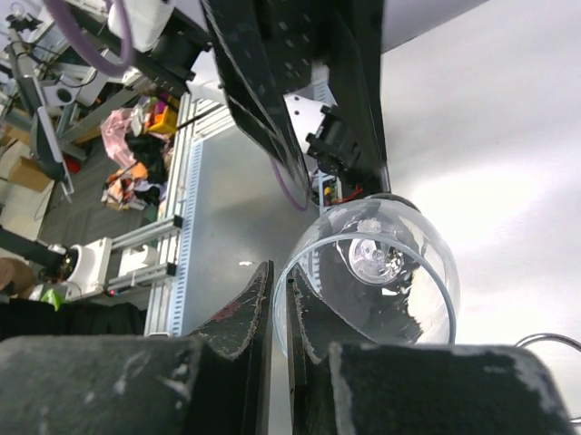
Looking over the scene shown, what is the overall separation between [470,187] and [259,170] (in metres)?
0.425

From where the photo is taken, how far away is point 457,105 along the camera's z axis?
55.5 centimetres

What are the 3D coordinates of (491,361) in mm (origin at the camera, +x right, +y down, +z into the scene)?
(19, 14, 34)

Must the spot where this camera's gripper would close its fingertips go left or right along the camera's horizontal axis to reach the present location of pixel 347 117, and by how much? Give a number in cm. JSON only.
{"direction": "right", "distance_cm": 4.0}

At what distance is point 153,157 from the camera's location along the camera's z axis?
2.351 meters

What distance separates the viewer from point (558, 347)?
1.263ft

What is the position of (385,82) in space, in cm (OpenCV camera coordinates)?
(17.6, -25.5, 65.5)

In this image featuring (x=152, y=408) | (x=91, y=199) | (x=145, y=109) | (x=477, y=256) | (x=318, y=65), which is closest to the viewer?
(x=152, y=408)

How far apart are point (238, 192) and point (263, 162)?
87 millimetres

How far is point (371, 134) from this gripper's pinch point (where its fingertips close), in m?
0.104

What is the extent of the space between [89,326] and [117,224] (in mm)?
1831

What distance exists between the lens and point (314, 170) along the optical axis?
0.675 meters

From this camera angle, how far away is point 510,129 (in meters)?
0.495

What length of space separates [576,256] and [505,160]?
0.152 metres

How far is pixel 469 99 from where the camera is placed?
0.546 metres

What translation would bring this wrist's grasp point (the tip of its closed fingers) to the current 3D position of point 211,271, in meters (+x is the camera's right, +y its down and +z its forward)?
(-0.163, 0.087, 0.597)

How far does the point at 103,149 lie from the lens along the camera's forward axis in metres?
3.267

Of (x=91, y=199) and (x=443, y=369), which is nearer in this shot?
(x=443, y=369)

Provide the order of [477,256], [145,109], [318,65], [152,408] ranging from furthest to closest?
[145,109], [477,256], [318,65], [152,408]

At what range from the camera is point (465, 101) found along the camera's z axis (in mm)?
549

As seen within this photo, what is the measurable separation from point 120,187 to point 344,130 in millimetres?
2292

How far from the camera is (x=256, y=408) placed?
6.1 cm

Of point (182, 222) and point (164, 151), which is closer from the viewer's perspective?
point (182, 222)

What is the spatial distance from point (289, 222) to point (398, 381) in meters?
0.638

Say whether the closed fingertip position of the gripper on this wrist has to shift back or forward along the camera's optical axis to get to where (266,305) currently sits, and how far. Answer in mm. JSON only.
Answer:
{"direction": "back", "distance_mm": 52}

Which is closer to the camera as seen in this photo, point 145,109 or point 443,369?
point 443,369

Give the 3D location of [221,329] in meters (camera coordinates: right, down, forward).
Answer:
(-0.015, 0.024, 0.079)
